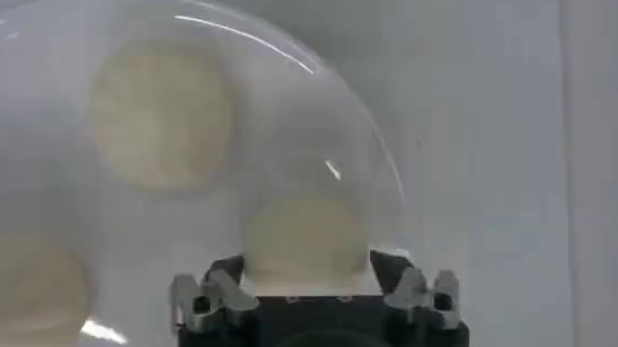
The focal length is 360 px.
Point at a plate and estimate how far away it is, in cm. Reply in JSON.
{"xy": [25, 179], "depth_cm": 19.5}
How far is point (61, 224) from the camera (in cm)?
20.1
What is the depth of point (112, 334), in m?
0.207
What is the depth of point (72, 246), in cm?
20.2
